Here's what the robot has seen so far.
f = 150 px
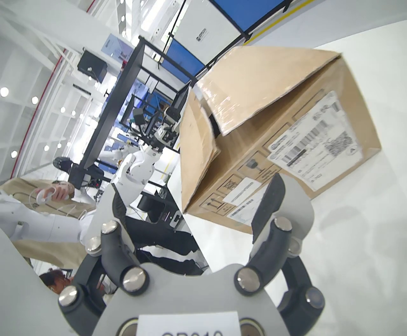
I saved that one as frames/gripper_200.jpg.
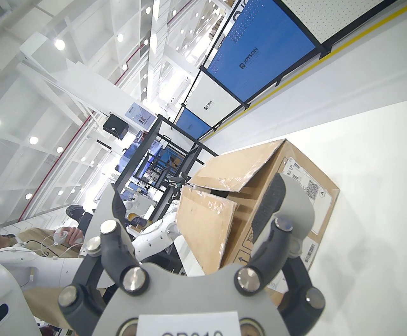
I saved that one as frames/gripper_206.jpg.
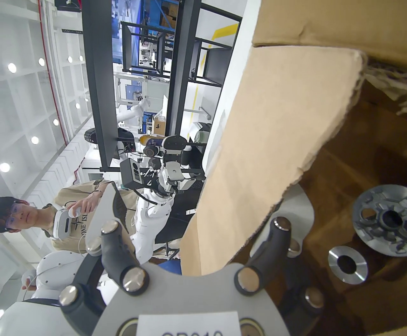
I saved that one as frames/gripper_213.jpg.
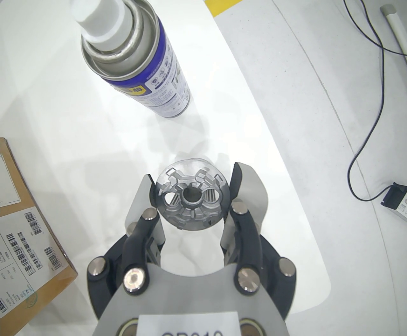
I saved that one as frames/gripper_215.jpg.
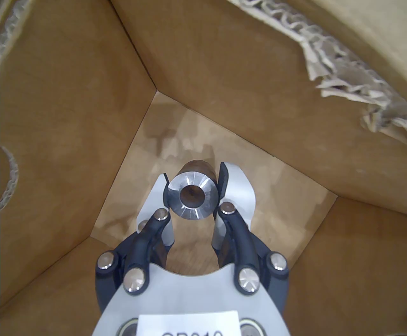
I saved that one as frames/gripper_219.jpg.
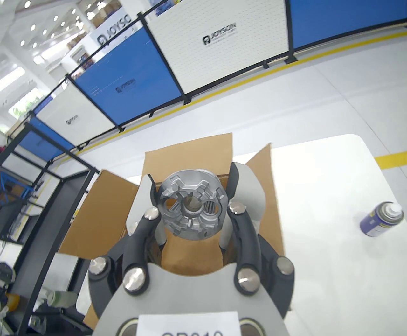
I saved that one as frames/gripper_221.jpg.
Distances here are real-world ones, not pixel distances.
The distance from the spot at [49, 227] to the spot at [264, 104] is 200 centimeters.
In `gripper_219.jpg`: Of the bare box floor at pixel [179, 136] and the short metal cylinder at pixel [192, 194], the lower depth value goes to the short metal cylinder.
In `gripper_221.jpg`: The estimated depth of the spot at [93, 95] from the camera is 243 centimeters.
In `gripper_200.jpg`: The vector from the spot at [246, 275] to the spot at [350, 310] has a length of 22 centimeters.
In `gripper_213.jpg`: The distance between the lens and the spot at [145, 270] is 6 centimeters.
